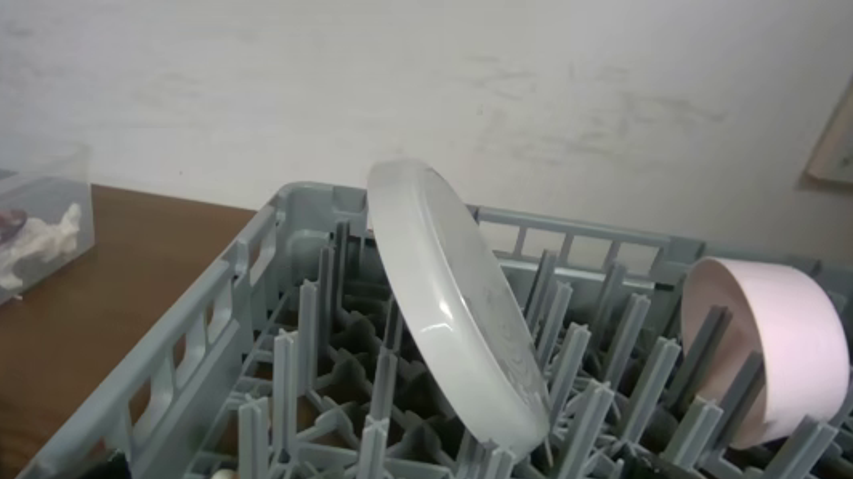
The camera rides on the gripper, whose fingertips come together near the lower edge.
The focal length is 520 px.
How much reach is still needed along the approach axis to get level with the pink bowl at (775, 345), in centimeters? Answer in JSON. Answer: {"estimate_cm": 16.8}
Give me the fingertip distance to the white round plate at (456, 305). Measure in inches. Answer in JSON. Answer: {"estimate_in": 5.4}
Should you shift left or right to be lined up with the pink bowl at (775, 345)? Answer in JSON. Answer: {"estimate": "right"}
